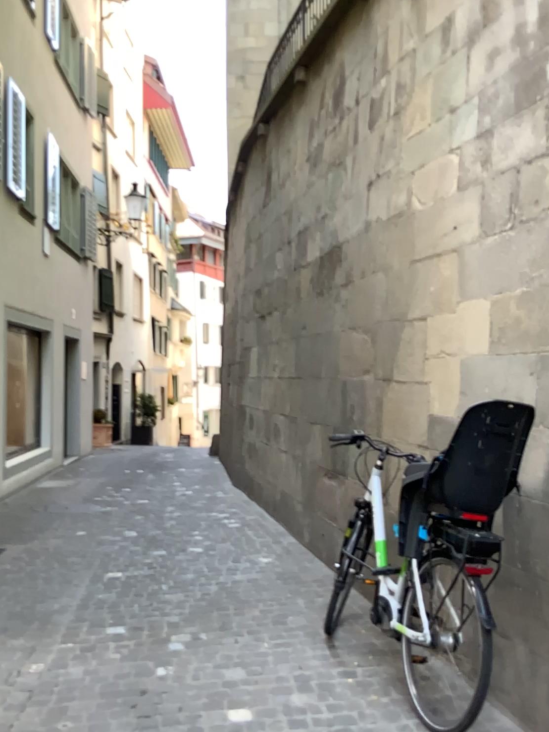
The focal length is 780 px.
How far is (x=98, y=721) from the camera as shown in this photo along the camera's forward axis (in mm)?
3255

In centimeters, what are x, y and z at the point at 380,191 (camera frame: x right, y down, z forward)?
(67, -110, 488)

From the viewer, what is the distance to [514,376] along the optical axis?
10.8ft

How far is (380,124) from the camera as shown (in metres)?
4.97

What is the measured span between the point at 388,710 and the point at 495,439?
1249 mm

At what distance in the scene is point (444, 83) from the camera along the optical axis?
4083mm

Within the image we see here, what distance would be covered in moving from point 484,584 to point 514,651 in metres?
0.29

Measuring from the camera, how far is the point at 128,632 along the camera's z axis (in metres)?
4.27

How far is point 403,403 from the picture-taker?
4.39 m

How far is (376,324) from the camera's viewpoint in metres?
4.83

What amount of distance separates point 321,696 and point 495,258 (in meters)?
2.08

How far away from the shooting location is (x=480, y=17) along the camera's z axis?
3726 mm

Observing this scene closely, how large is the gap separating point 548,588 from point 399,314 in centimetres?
193

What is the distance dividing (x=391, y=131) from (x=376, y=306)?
1.06 meters

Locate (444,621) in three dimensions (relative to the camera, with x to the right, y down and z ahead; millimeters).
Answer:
(715, 1078, 3285)

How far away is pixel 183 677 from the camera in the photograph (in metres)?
3.66

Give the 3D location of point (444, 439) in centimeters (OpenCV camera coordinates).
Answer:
(83, 36, 381)
